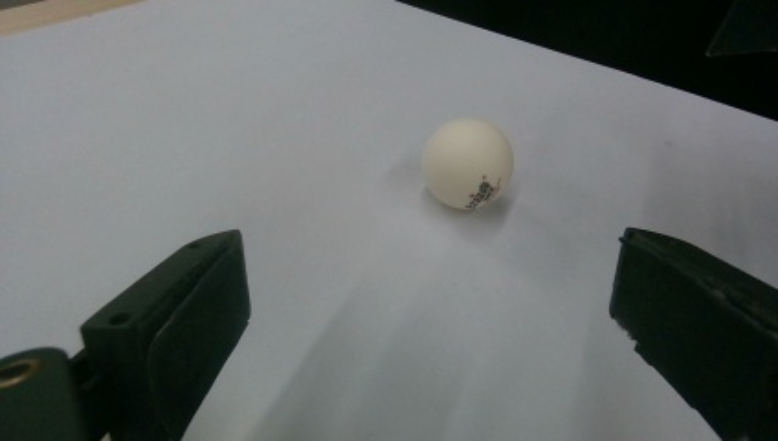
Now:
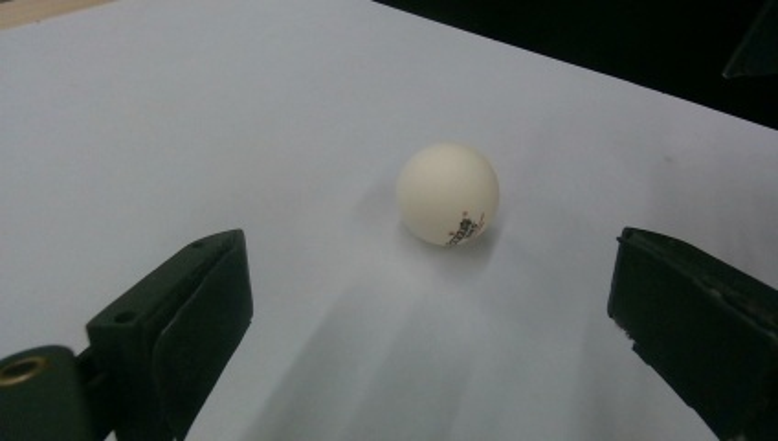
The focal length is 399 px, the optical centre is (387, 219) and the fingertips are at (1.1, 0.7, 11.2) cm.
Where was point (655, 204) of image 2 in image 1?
[655, 182]
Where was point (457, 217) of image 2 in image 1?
[477, 181]
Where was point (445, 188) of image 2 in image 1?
[466, 155]
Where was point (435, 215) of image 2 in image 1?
[457, 180]
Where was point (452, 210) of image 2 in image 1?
[472, 175]
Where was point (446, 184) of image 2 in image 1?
[468, 152]
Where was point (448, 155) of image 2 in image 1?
[470, 127]
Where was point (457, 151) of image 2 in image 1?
[478, 124]
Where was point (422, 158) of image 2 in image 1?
[446, 131]
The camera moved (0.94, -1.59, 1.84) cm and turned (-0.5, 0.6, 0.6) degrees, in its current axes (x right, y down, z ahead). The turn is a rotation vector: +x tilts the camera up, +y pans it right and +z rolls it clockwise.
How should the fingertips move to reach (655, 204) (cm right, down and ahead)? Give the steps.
In image 1: (655, 182)
Lens distortion: small
Without the rotation = (655, 182) rotated by (0.5, -0.6, -0.6) degrees = (649, 176)
Parallax in y = 176 − 204 = -28 px
Pixels from centre = 176 − 219 = -43 px
Depth = (focal length × move down − pixels from centre × move ahead) ÷ parallax = (399 × (-1.59) − (-43) × 1.84) ÷ (-28) = (-634.41 − (-79.12)) ÷ (-28) = -555.29 ÷ (-28) = 19.8 cm
Right of the camera ≈ 13.5 cm
Down from the camera ≈ -0.7 cm
Offset = (right, down, depth) − fingertips = (13.5, -0.7, 19.8) − (1.1, 0.7, 11.2) = (12.4, -1.4, 8.6) cm
Is that point where the fingertips would close? no
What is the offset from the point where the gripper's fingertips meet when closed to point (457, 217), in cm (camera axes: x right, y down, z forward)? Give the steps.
In image 1: (477, 181)
Lens distortion: small
Without the rotation = (477, 181) rotated by (0.5, -0.6, -0.6) degrees = (472, 177)
Parallax in y = 177 − 217 = -40 px
Pixels from centre = 177 − 219 = -42 px
Depth = (focal length × move down − pixels from centre × move ahead) ÷ parallax = (399 × (-1.59) − (-42) × 1.84) ÷ (-40) = (-634.41 − (-77.28)) ÷ (-40) = -557.13 ÷ (-40) = 13.9 cm
Right of the camera = (x − centre x) × depth ÷ focal length = (457 − 387) × 13.9 ÷ 399 = 2.4 cm
Down from the camera = (y − centre y) × depth ÷ focal length = (217 − 219) × 13.9 ÷ 399 = -0.1 cm
Offset = (right, down, depth) − fingertips = (2.4, -0.1, 13.9) − (1.1, 0.7, 11.2) = (1.3, -0.8, 2.7) cm
Is that point where the fingertips would close? no
